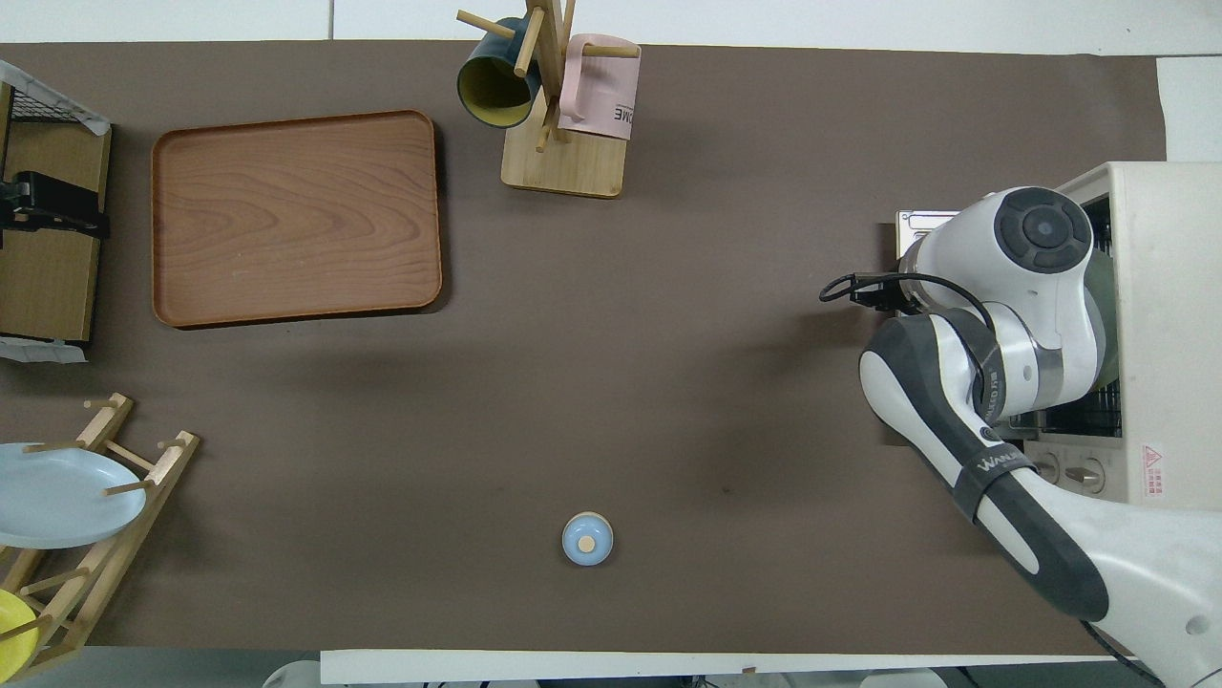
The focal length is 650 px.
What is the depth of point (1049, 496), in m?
0.417
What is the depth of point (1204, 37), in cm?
88.7
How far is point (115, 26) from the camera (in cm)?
89.6
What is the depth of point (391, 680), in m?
0.815
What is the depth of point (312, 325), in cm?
84.7
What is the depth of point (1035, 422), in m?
0.811
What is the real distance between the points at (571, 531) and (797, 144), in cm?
58.5
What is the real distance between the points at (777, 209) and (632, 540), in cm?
47.4
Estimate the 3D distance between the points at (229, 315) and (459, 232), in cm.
31.3
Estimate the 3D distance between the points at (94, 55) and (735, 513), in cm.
105.3
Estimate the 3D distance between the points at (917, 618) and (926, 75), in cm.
71.2
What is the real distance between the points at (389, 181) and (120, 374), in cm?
42.7
